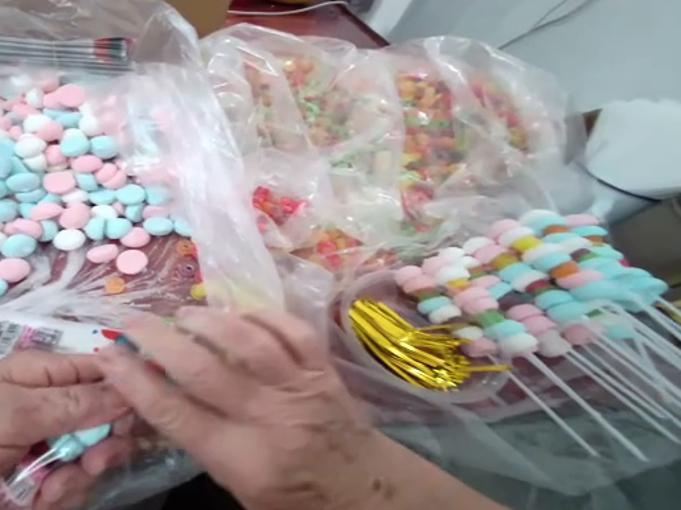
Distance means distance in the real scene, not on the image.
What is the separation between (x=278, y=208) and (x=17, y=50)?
32.3cm

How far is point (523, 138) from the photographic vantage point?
0.555m

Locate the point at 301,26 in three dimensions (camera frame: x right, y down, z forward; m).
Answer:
(-0.069, -0.657, 0.845)

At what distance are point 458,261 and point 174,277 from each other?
246 mm

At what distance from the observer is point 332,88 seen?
20.14 inches

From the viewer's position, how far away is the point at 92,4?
1.024 ft

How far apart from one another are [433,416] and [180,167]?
28.6cm

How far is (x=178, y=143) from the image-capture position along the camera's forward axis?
0.992 ft

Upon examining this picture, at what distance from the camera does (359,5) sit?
1.672 metres

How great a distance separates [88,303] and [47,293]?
0.033 metres

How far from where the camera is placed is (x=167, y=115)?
312 mm

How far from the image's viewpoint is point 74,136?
0.295 metres

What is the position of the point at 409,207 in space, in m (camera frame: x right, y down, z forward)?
(0.065, -0.067, 0.469)

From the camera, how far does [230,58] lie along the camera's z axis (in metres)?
0.388

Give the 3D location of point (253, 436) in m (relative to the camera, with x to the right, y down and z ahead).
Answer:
(-0.035, 0.092, 0.175)

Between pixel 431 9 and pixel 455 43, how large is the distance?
1.516 metres

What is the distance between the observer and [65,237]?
0.298 meters
